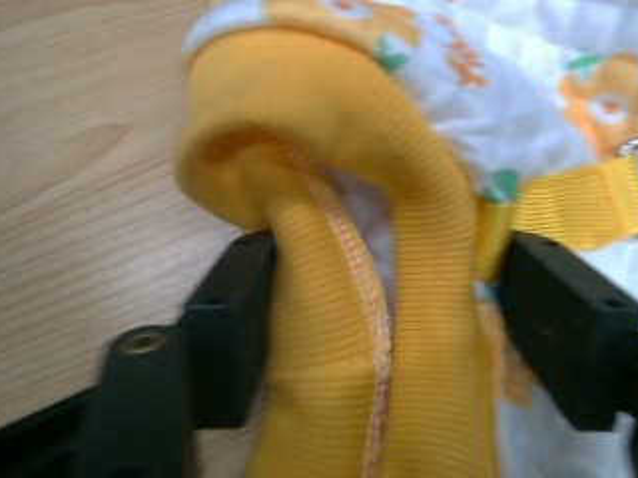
- closer one (the spot at pixel (x=68, y=126), the spot at pixel (x=92, y=349)): The spot at pixel (x=92, y=349)
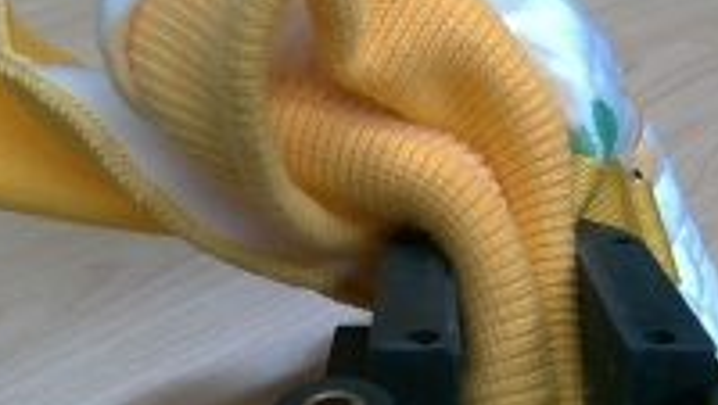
- closer one (the spot at pixel (x=676, y=44), the spot at pixel (x=612, y=356)): The spot at pixel (x=612, y=356)
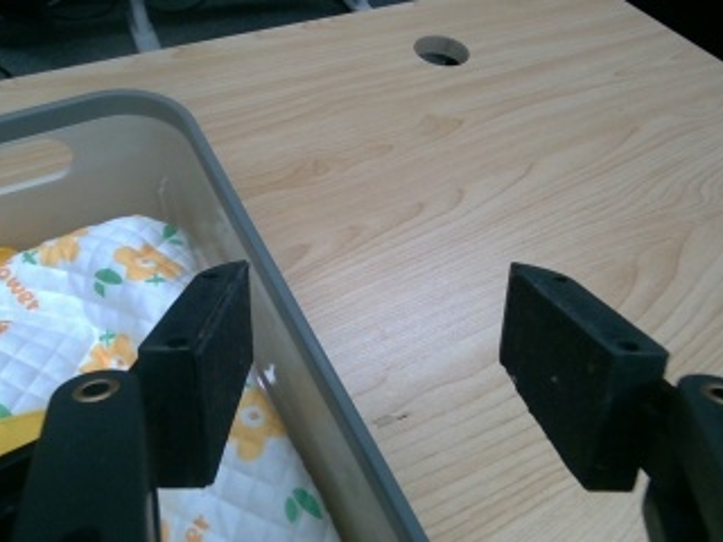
- closer one (the spot at pixel (x=3, y=258), the spot at pixel (x=486, y=138)): The spot at pixel (x=3, y=258)
